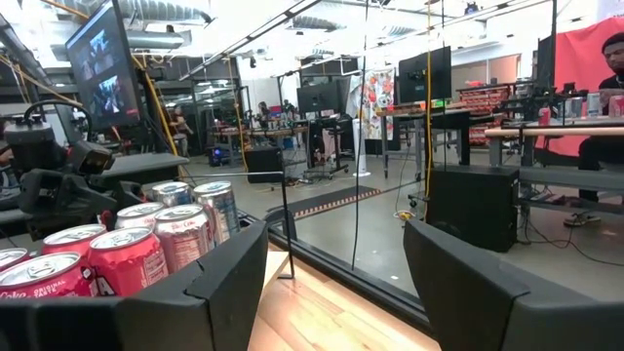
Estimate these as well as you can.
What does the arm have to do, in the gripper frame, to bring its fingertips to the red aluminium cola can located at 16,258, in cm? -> left: 27.0cm, down: 10.9cm, forward: 13.7cm
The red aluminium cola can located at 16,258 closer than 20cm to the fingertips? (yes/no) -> no
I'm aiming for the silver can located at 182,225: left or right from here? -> left
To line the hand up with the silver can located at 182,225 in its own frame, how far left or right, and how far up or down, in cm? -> left: 15.3cm, down: 11.8cm
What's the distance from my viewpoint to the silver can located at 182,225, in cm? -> about 35.1cm
